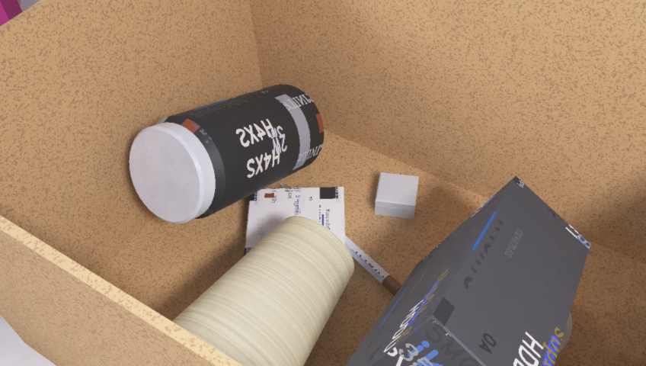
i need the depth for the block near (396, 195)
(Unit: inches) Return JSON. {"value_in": 20.5}
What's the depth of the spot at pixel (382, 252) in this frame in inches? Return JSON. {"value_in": 20.0}
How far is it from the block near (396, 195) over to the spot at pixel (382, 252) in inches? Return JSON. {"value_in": 1.9}
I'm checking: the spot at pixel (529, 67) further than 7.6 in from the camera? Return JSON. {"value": true}
